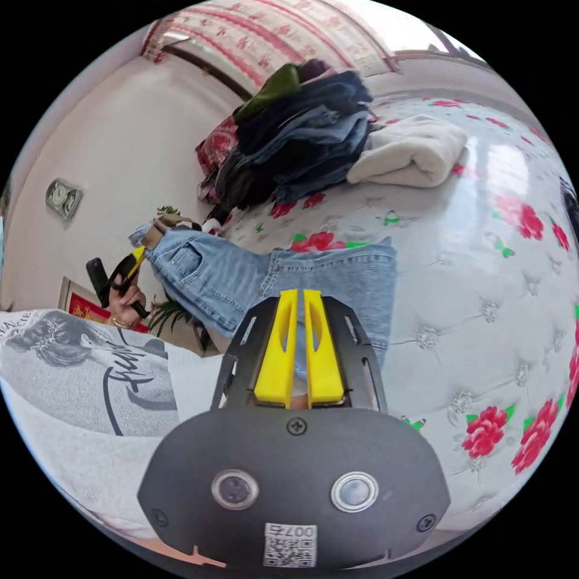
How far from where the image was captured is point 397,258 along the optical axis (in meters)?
0.295

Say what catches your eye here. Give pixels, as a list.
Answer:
- folded cream garment [410,154]

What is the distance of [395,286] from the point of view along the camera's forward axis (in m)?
0.273

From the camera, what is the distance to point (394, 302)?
262 millimetres
